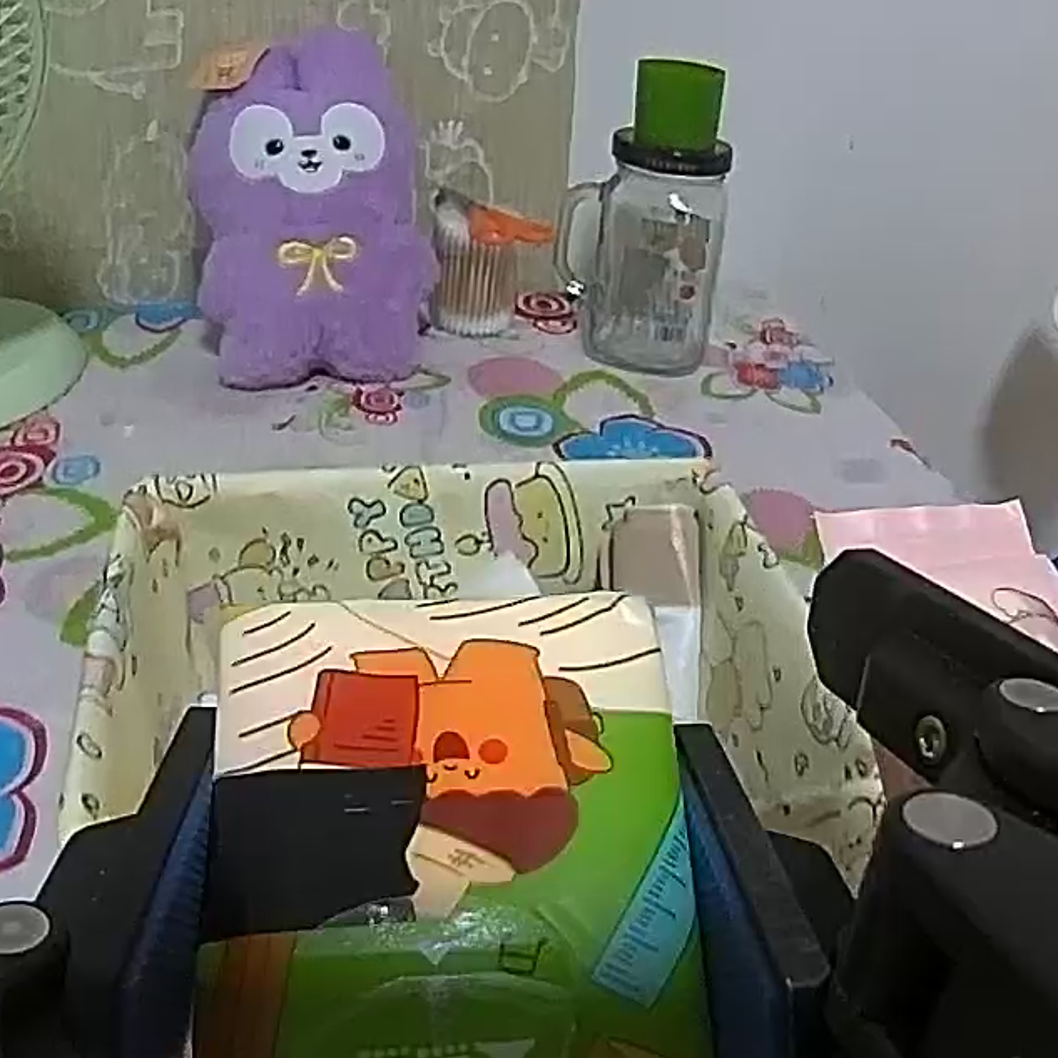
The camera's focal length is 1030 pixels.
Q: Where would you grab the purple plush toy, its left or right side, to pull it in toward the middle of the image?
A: right
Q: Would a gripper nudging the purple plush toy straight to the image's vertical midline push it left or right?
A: right
